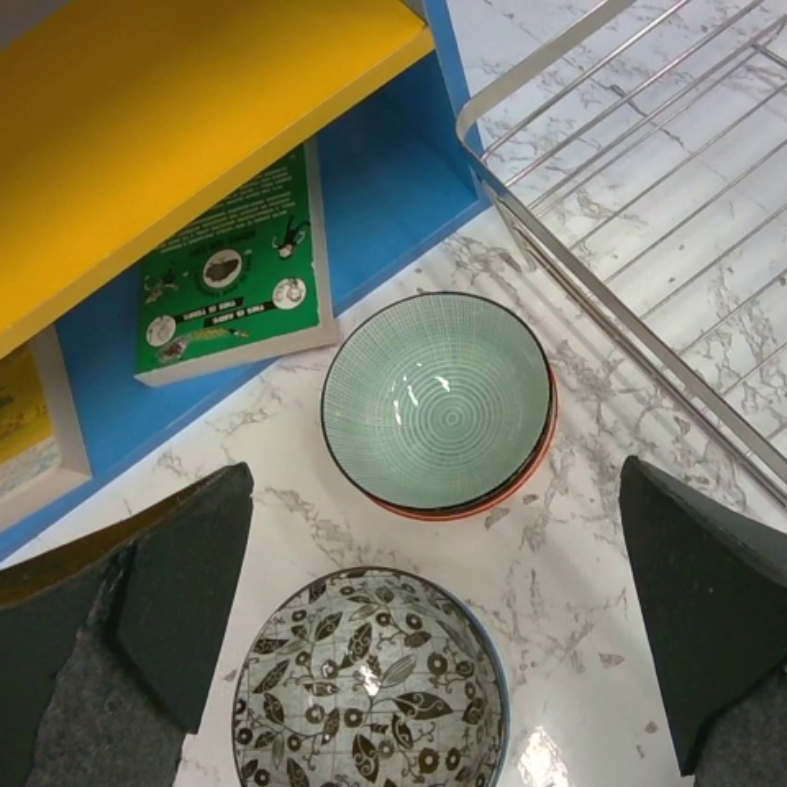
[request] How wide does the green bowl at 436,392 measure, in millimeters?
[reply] 112 millimeters
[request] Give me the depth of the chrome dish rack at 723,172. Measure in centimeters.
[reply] 40 centimeters
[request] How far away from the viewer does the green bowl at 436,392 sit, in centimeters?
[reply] 36 centimeters
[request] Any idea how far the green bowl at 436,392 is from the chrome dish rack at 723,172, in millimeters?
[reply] 229 millimeters
